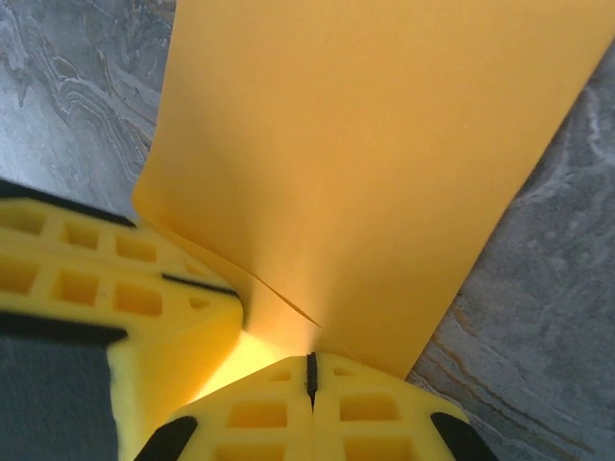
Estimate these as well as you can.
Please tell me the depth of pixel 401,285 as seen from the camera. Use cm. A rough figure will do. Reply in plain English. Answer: Its depth is about 8 centimeters.
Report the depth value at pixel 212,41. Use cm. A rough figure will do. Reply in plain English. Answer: Close to 9 centimeters.
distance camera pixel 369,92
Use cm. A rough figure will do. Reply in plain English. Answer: It's 7 centimeters away.
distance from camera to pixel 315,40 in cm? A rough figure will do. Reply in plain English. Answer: Close to 8 centimeters.
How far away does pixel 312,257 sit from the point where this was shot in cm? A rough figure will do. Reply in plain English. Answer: It's roughly 9 centimeters from the lens.
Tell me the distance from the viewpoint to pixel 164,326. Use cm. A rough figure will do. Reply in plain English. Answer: 8 centimeters or so.
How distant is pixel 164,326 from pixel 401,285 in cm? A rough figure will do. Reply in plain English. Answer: About 5 centimeters, straight-line.
